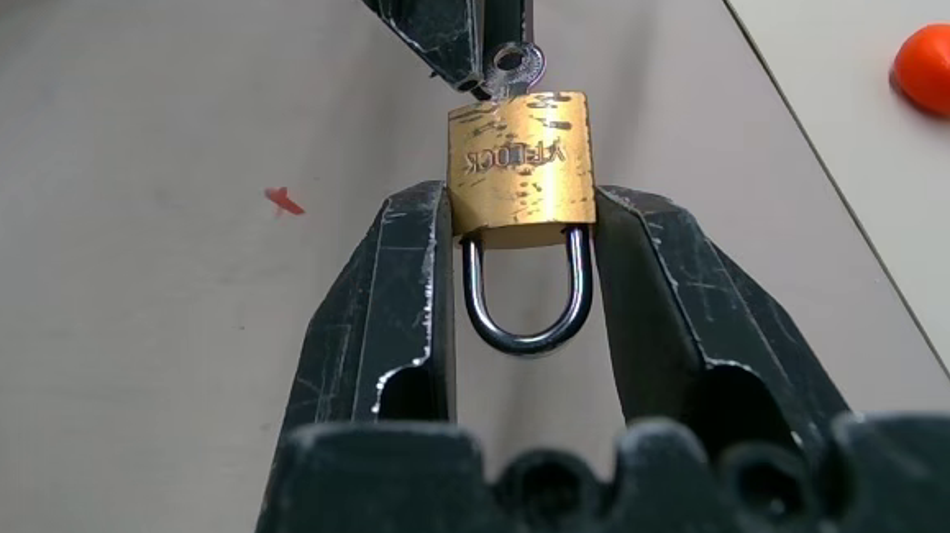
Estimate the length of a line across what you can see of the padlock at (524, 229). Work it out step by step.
Actual span: about 4.0 cm
Edges: (513, 98), (536, 352)
Span in the image = sqrt((536 - 513)^2 + (352 - 98)^2) = 255 px
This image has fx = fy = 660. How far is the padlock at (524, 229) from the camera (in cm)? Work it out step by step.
Depth = focal length * actual span / span in the image = 660 * 4.0 / 255 = 10.4 cm
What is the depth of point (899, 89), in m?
0.274
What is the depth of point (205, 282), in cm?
20.0
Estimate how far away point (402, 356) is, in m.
0.063
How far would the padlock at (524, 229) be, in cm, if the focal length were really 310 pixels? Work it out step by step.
Depth = focal length * actual span / span in the image = 310 * 4.0 / 255 = 4.9 cm
